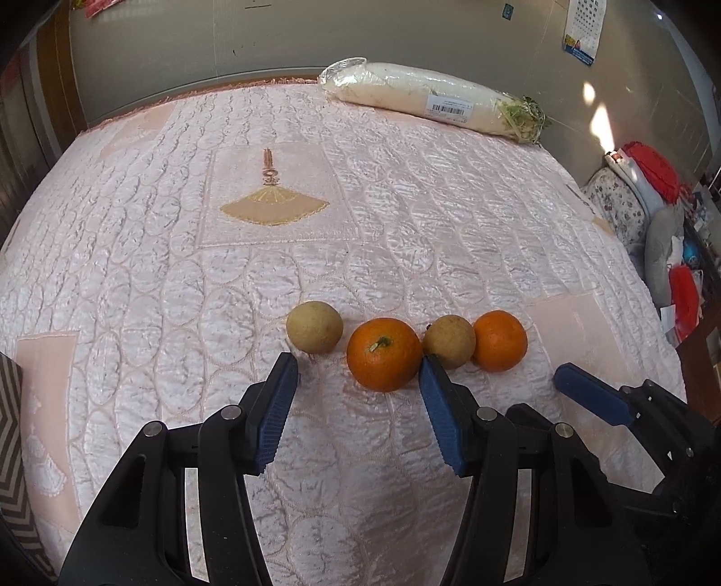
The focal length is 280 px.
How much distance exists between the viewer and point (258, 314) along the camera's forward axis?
0.138m

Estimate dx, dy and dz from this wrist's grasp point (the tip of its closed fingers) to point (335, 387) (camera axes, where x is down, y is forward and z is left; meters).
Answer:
(0.008, -0.007, 0.010)

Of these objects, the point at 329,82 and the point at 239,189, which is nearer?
the point at 239,189

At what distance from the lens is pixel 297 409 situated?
116 millimetres

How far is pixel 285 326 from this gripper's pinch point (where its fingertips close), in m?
0.041

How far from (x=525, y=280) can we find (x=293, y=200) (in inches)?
7.04

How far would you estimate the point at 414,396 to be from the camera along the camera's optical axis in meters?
0.126

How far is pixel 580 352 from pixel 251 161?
30.4 centimetres

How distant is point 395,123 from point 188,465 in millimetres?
348

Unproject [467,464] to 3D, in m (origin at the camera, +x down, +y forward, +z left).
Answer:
(0.046, 0.061, -0.030)

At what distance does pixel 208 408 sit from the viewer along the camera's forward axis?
109 mm

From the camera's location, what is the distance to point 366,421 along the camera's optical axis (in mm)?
117

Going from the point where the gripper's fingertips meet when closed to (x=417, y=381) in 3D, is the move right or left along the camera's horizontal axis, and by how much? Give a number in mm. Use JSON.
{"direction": "right", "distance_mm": 30}

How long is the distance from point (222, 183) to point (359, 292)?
0.475 feet

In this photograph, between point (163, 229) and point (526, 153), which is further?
point (526, 153)

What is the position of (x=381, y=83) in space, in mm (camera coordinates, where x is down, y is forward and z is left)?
(-250, 259, -29)

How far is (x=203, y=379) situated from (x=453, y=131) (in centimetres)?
36.8

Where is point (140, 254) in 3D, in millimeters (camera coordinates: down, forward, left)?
(-27, 146, 147)

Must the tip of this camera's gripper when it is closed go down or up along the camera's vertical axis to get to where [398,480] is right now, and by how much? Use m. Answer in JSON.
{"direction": "down", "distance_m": 0.048}

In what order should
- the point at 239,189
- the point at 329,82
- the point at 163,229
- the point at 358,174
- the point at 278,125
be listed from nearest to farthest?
the point at 163,229
the point at 239,189
the point at 358,174
the point at 278,125
the point at 329,82

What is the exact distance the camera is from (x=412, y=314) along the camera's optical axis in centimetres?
15.0

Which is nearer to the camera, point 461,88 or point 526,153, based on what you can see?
point 461,88

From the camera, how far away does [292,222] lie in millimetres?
175

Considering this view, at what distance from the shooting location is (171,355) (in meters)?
0.118

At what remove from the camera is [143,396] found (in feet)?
0.338

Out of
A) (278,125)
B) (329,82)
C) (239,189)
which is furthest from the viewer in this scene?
(329,82)

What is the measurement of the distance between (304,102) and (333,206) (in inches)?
8.77
